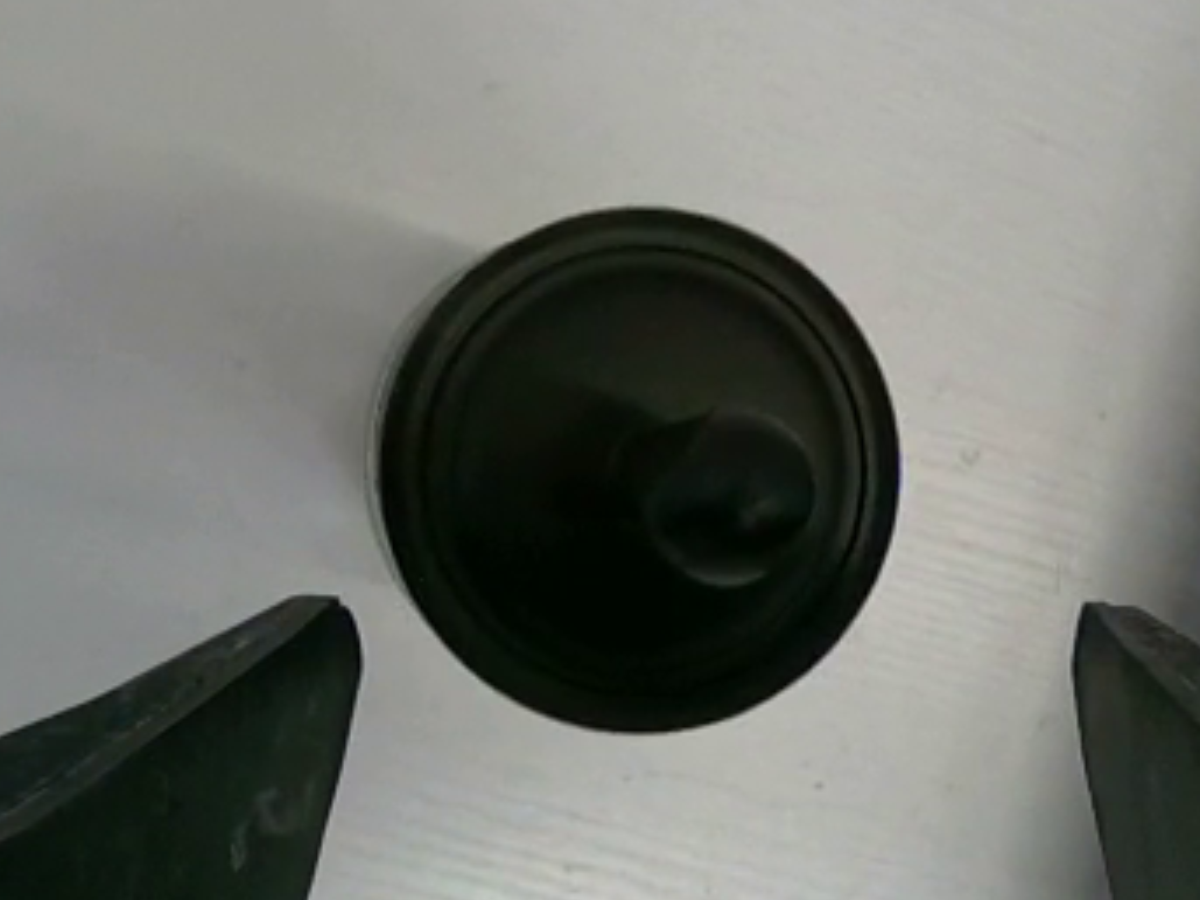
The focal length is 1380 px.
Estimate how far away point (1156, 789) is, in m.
0.119
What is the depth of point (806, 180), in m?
0.276
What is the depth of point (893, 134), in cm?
28.0
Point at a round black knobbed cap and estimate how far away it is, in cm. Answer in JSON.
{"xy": [638, 446], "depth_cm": 13.9}
